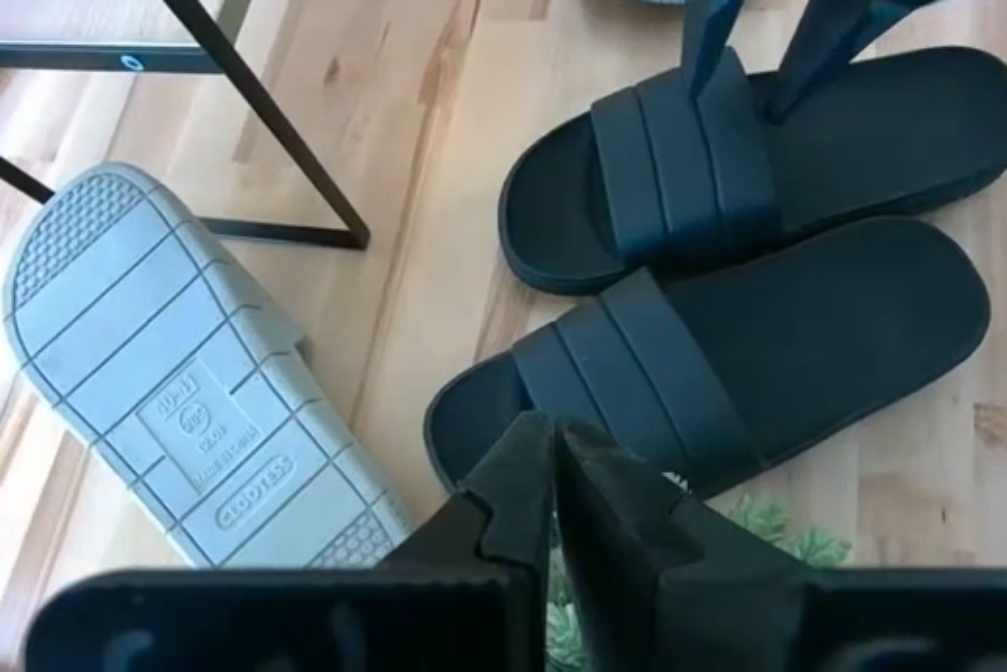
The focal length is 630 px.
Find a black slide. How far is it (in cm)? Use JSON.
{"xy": [674, 184], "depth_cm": 26.2}
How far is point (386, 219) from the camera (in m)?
0.346
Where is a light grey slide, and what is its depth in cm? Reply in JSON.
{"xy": [153, 339], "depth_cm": 27.3}
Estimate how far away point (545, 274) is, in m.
0.290
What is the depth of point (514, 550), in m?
0.060
